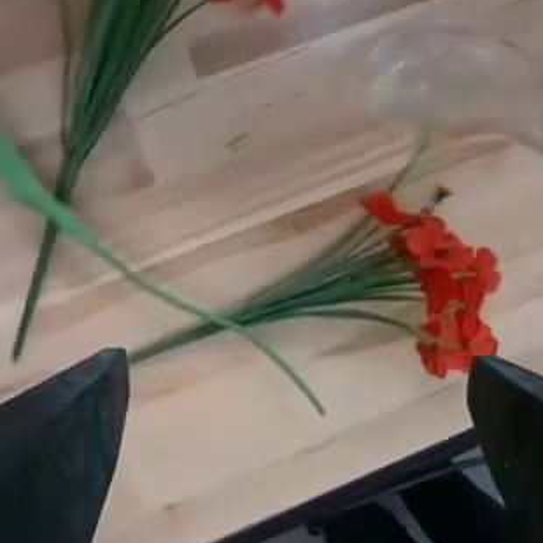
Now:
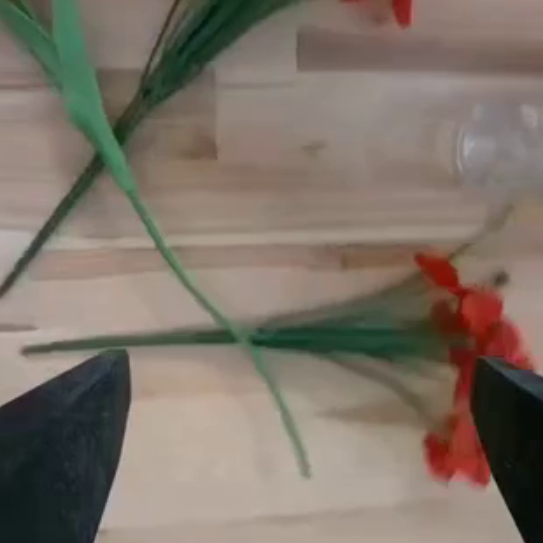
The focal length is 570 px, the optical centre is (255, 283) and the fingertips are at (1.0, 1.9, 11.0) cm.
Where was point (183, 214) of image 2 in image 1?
[143, 239]
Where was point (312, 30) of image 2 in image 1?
[202, 37]
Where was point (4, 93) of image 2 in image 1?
out of view
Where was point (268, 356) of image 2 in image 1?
[257, 330]
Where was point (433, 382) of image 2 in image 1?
[407, 302]
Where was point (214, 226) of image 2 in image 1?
[174, 239]
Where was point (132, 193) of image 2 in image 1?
[88, 240]
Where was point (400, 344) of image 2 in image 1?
[368, 284]
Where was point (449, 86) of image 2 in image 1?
[343, 39]
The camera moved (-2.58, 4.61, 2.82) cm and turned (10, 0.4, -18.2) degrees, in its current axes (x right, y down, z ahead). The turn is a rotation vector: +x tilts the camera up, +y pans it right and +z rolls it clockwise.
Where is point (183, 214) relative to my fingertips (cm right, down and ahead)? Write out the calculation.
Match in image 1: (143, 239)
Lens distortion: small
Without the rotation = (143, 239) rotated by (-10, -0.4, 18.2) degrees = (143, 304)
Shift in y = 304 - 214 = 90 px
Pixels from centre = 304 - 283 = 21 px
Depth = (focal length * move down - pixels from centre * move ahead) / shift = (570 * 4.61 - 21 * 2.82) / 90 = (2627.7 - 59.22) / 90 = 2568.48 / 90 = 28.5 cm
Right of the camera = (x - centre x) * depth / focal length = (183 - 255) * 28.5 / 570 = -3.6 cm
Down from the camera = (y - centre y) * depth / focal length = (214 - 283) * 28.5 / 570 = -3.5 cm
From the fingertips = (right, down, depth) - fingertips = (-3.6, -3.5, 28.5) - (1.0, 1.9, 11.0) = (-4.6, -5.4, 17.5) cm
Would closing now pinch that exact spot? no
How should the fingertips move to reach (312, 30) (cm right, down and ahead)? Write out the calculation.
Match in image 1: (202, 37)
Lens distortion: small
Without the rotation = (202, 37) rotated by (-10, -0.4, 18.2) degrees = (261, 142)
Shift in y = 142 - 30 = 112 px
Pixels from centre = 142 - 283 = -141 px
Depth = (focal length * move down - pixels from centre * move ahead) / shift = (570 * 4.61 - (-141) * 2.82) / 112 = (2627.7 - (-397.62)) / 112 = 3025.32 / 112 = 27.0 cm
Right of the camera = (x - centre x) * depth / focal length = (312 - 255) * 27.0 / 570 = 2.7 cm
Down from the camera = (y - centre y) * depth / focal length = (30 - 283) * 27.0 / 570 = -12.0 cm
From the fingertips = (right, down, depth) - fingertips = (2.7, -12.0, 27.0) - (1.0, 1.9, 11.0) = (1.7, -13.9, 16.0) cm
Would closing now pinch that exact spot? no
